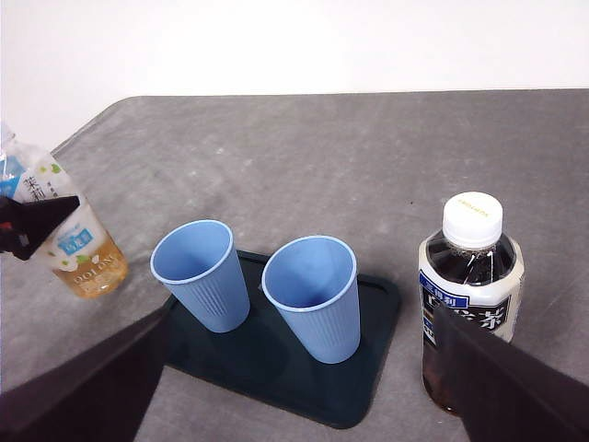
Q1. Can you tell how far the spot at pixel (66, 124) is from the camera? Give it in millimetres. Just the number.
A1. 1088

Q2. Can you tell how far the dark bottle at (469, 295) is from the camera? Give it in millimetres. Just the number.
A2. 237

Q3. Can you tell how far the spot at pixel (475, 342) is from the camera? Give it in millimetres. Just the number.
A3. 96

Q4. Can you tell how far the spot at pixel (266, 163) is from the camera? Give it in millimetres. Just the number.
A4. 673

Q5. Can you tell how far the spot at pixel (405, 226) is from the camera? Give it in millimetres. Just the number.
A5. 511

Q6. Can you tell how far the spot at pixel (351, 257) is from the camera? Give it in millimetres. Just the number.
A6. 351

